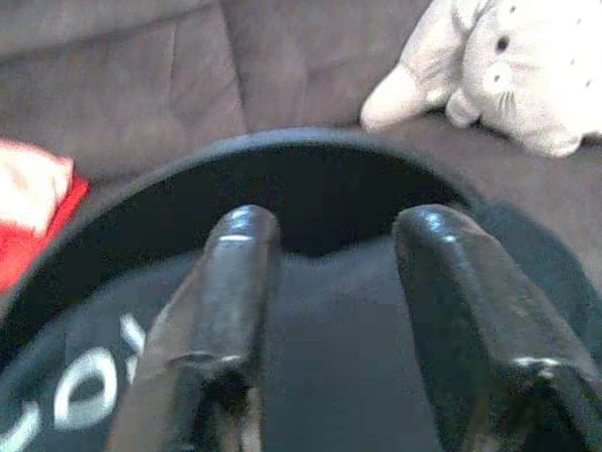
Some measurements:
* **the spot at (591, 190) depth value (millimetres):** 667
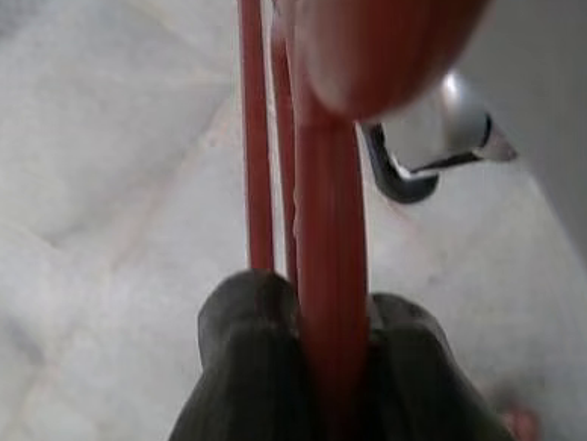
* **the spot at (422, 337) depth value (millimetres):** 74
